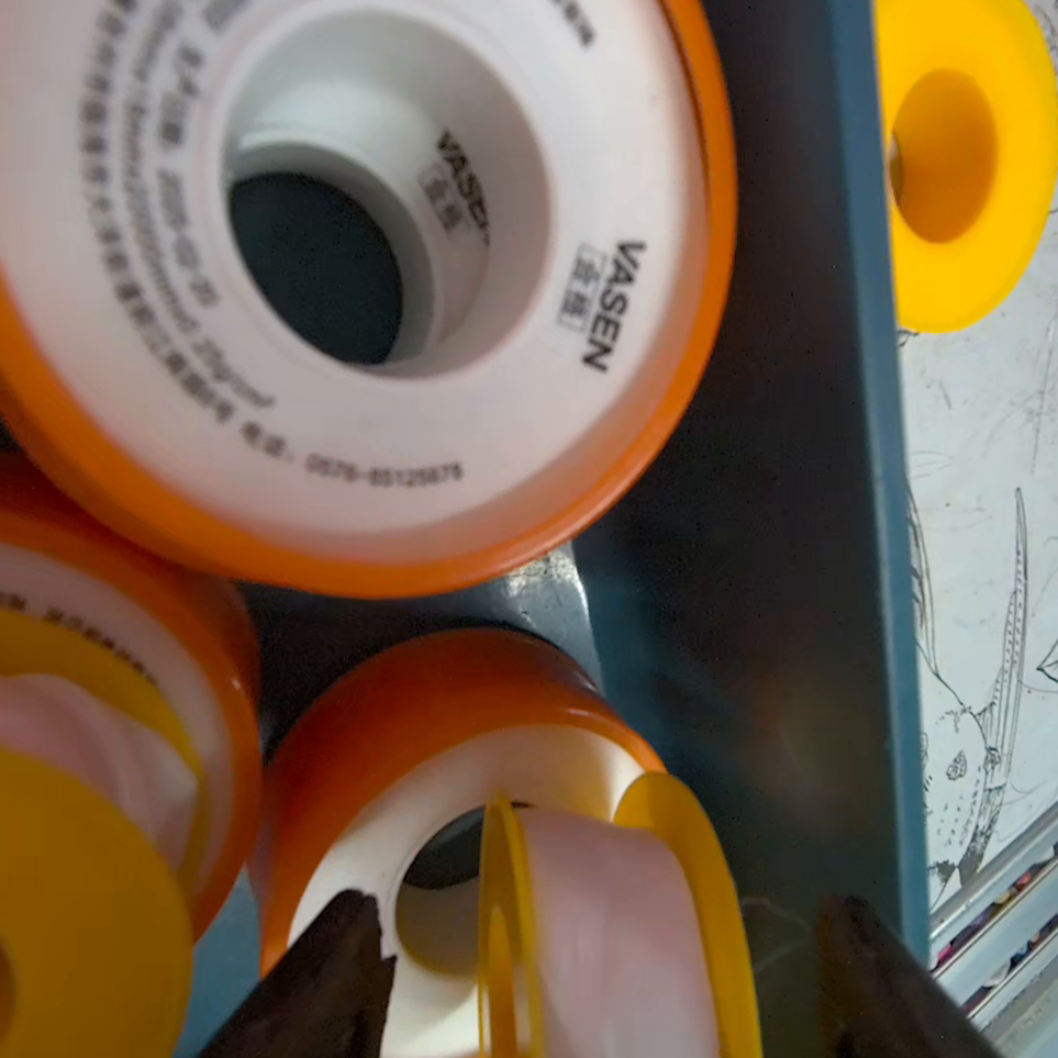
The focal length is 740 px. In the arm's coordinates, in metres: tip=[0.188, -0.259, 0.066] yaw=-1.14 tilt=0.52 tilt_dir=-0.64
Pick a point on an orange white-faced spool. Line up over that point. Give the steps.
Orange white-faced spool: at (438, 47)
Where the gripper would land: (610, 936)
Gap right in the picture ≈ -0.015 m
Gap up in the picture ≈ 0.096 m
Picture right, in the arm's axes = (cos(yaw), sin(yaw)) = (cos(-1.14), sin(-1.14)) = (0.418, -0.909)
Picture up, in the arm's axes = (-sin(yaw), cos(yaw)) = (0.909, 0.418)
Move = gap right × picture right + gap up × picture up = -0.015 × (0.418, -0.909) + 0.096 × (0.909, 0.418) = (0.081, 0.054) m
Goal = tip + move = (0.188, -0.259) + (0.081, 0.054) = (0.269, -0.205) m
Distance to move = √(0.081² + 0.054²) = 0.097 m
Lined up to begin with (within 0.02 m)? 0.097 ≥ 0.02, so no
